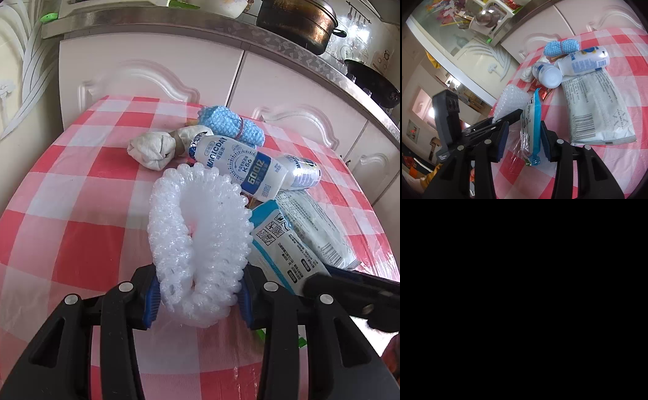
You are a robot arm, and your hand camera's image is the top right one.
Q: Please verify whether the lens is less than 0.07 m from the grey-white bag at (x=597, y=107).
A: No
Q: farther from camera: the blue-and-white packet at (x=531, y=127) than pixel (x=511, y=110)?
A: No
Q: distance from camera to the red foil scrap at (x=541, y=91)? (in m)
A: 0.189 m
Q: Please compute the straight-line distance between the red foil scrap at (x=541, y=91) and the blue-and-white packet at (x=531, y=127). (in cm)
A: 10.0 cm
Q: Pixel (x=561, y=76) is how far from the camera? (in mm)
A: 144 mm
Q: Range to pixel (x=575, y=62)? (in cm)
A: 12.8 cm
